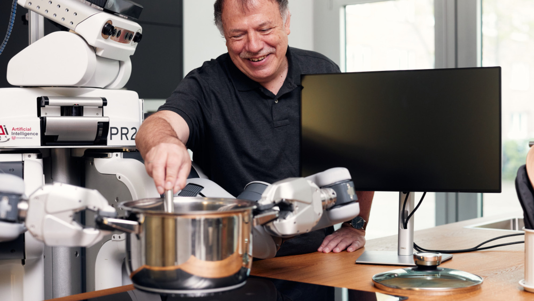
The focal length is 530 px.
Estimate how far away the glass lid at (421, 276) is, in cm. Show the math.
Edge pixels: (372, 278), (482, 278)
Actual size ≈ 20.6 cm
Apparent size = 482 - 372 = 110 px
Distance = focal length * actual size / apparent size = 530 * 20.6 / 110 = 99.3 cm
